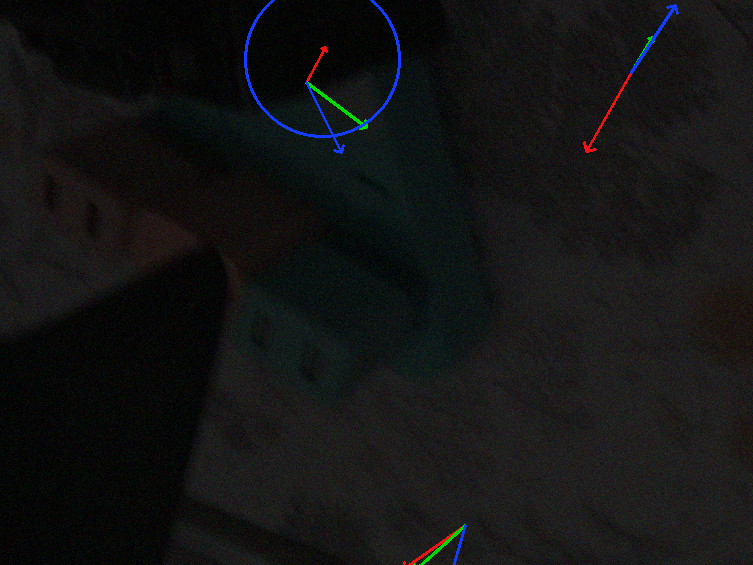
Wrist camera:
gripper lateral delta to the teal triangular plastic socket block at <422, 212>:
Left 1.1 inches
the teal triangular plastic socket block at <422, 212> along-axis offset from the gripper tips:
3.7 inches
